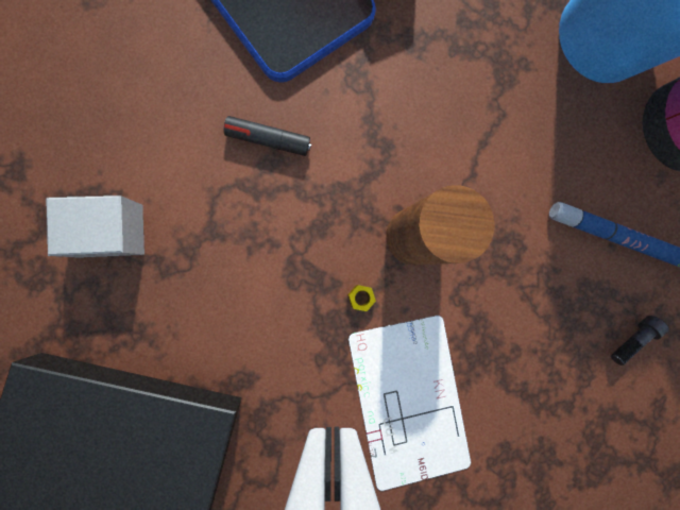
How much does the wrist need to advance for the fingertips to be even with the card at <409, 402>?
0.075 m.
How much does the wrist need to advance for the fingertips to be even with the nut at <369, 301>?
0.085 m.
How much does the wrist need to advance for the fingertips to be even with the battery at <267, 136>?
0.103 m.
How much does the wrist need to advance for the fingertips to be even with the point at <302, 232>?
0.099 m.
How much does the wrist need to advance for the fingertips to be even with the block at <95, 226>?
0.065 m.
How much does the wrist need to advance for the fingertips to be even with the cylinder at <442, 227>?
0.047 m.
